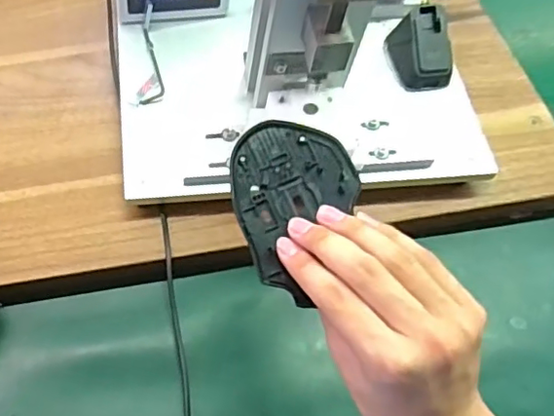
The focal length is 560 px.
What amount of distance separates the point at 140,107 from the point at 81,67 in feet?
0.353

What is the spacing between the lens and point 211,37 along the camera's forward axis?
56.6 centimetres

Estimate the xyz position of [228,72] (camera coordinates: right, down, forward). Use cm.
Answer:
(-5.0, -12.2, 54.0)

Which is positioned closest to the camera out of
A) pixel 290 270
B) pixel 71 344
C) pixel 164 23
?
pixel 290 270

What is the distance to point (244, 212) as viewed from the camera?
354mm

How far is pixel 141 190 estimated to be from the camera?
0.461 m

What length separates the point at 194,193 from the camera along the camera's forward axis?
1.533ft

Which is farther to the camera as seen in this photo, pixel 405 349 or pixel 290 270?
pixel 290 270

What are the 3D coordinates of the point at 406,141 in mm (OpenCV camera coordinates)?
(97, -51, 516)

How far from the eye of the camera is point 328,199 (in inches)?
14.24

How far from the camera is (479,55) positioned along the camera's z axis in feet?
2.084

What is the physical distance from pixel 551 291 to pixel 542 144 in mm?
133

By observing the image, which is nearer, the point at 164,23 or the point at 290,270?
the point at 290,270

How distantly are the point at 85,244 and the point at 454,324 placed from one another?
28.8 centimetres

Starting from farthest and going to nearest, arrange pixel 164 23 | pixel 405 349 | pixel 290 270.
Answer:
pixel 164 23 > pixel 290 270 > pixel 405 349

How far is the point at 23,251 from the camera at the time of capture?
438 millimetres

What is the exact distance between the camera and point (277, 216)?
35.7 cm

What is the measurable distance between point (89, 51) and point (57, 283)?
0.265m

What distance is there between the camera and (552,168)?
56.7 cm

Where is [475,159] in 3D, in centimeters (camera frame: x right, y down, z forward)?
(15.1, -3.5, 52.4)

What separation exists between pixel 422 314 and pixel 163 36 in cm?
37.6

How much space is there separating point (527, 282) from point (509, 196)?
0.073 m
